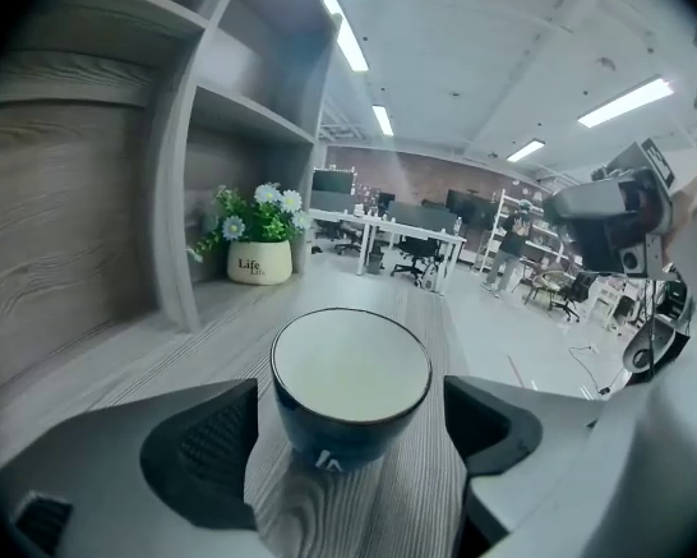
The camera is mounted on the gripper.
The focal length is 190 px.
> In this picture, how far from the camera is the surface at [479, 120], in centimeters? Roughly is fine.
Approximately 235 centimetres
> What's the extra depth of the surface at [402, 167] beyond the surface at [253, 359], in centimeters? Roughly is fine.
Approximately 386 centimetres
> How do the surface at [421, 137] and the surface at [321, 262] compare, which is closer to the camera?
The surface at [321, 262]
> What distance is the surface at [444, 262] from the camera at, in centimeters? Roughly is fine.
Approximately 233 centimetres
